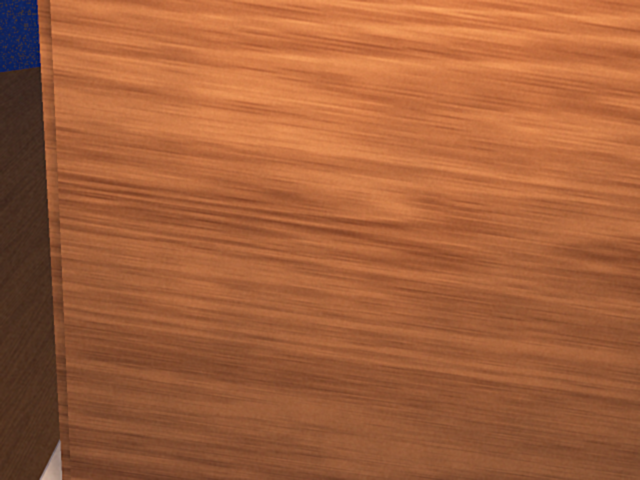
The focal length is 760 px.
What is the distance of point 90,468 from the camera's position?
1.711 ft

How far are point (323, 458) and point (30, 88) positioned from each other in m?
2.88

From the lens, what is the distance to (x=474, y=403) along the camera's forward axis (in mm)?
472

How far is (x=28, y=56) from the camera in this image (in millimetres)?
3206

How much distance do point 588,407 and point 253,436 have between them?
0.693 ft

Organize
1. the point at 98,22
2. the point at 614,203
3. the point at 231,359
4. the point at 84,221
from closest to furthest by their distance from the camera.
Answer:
the point at 98,22 < the point at 614,203 < the point at 84,221 < the point at 231,359

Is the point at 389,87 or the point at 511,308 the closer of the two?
the point at 389,87

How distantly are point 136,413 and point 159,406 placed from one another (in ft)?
0.06

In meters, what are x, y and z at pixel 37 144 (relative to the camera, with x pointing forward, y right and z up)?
(2.606, -0.964, 0.326)

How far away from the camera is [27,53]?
319.7cm

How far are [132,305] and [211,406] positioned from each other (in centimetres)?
8.7

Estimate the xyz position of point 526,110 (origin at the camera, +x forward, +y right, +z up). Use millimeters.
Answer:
(378, 102, 64)

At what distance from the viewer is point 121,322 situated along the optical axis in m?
0.46

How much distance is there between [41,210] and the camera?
223.0 cm

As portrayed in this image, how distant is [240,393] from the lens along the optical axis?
1.575ft

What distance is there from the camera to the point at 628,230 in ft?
1.33

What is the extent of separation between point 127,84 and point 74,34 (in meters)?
0.03

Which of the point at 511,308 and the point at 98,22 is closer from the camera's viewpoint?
the point at 98,22

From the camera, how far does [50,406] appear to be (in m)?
1.56

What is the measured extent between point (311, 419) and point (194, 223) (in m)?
0.15

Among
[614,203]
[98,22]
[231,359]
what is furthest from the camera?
[231,359]

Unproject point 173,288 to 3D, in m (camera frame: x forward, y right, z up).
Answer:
(0.444, -0.085, -0.028)

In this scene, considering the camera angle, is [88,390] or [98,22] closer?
[98,22]
